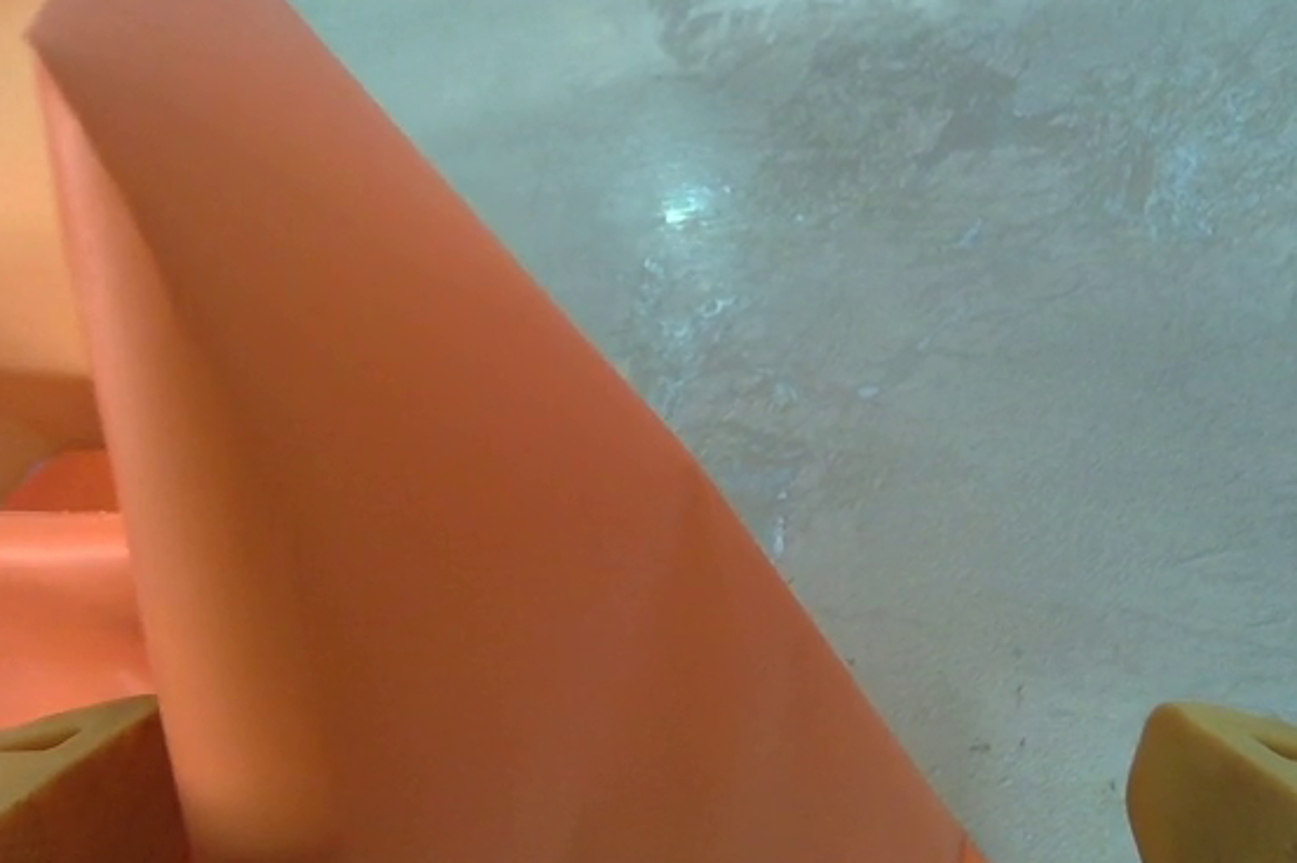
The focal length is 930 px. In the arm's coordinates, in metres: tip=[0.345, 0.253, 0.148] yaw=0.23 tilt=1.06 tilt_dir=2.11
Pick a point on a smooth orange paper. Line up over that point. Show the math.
Smooth orange paper: pixel (343, 488)
Going straight down, the gripper lands at: (965, 838)
Gap right in the image ≈ -0.009 m
Gap up in the image ≈ 0.015 m
Image right, in the arm's axes = (cos(yaw), sin(yaw)) = (cos(0.23), sin(0.23)) = (0.974, 0.228)
Image up, in the arm's axes = (-sin(yaw), cos(yaw)) = (-0.228, 0.974)
Move = gap right × image right + gap up × image up = -0.009 × (0.974, 0.228) + 0.015 × (-0.228, 0.974) = (-0.012, 0.013) m
New position = tip + move = (0.345, 0.253) + (-0.012, 0.013) = (0.333, 0.266) m
Length of the move = √((-0.012)² + 0.013²) = 0.018 m
Already lined up (within 0.02 m)? 0.018 < 0.02, so yes
